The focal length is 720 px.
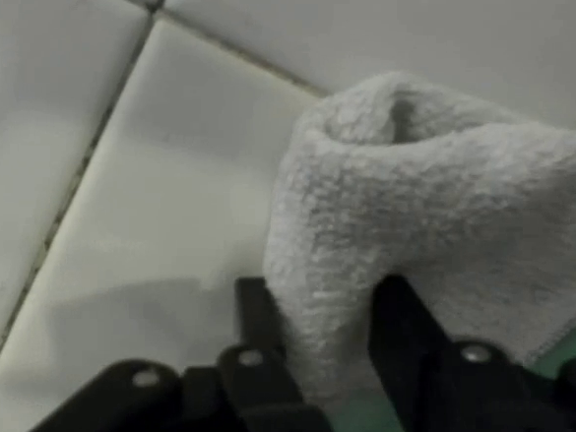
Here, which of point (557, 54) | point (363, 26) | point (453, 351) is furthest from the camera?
point (557, 54)

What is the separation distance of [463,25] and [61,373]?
0.12 m

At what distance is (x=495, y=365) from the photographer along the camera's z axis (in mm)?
129

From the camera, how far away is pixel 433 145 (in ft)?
0.49

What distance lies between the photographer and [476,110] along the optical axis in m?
0.17

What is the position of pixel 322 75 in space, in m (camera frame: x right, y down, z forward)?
(0.007, -0.030, 0.160)

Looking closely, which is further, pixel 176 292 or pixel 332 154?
pixel 176 292

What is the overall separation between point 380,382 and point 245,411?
0.07 m

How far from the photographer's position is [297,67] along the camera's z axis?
15.7 centimetres

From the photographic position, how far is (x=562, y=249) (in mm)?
173

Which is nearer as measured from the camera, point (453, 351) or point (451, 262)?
point (453, 351)

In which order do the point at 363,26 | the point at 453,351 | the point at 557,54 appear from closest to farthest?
the point at 453,351, the point at 363,26, the point at 557,54

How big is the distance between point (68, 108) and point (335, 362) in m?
0.08

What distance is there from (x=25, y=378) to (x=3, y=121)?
0.208 ft

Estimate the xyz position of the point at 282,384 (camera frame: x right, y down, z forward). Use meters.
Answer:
(-0.001, 0.028, 0.119)

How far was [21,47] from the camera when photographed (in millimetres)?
135

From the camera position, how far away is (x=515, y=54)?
17.4 centimetres

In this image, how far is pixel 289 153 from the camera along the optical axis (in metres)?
0.15

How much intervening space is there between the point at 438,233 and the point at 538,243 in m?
0.03

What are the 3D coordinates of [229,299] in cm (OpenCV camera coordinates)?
(-1.4, 2.1, 17.6)

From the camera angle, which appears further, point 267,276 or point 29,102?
point 267,276

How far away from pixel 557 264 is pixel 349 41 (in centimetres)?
7.2

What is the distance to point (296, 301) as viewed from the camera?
0.16 meters
